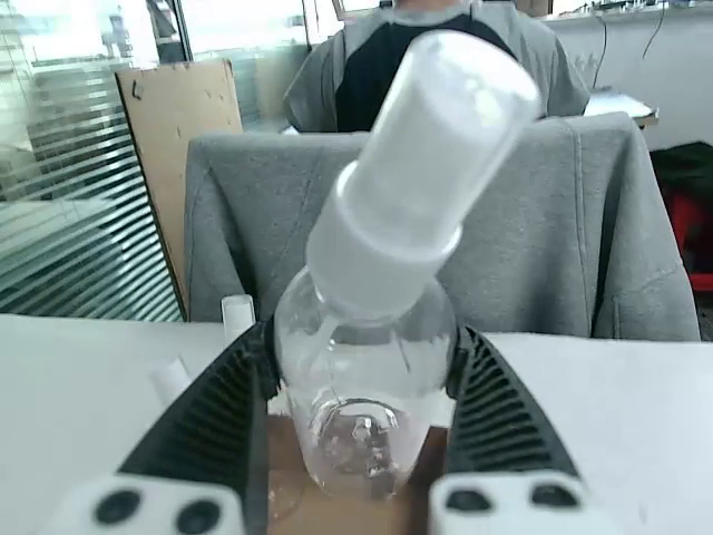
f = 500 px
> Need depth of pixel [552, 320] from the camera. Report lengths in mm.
From where the picture was taken, pixel [552, 320] is about 514 millimetres away.
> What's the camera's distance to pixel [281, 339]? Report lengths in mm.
The distance between the lens and pixel [281, 339] is 123 millimetres.
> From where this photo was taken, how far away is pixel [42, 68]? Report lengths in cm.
The camera is separated from pixel [42, 68] by 97.8 centimetres.
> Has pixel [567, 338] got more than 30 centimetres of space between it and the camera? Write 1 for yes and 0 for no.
1
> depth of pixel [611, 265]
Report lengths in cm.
The distance from the camera to pixel [611, 265] is 48.2 centimetres.
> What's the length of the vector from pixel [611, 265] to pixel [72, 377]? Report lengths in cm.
The 3D distance between pixel [611, 265] and pixel [72, 377] comes to 54.0 centimetres.
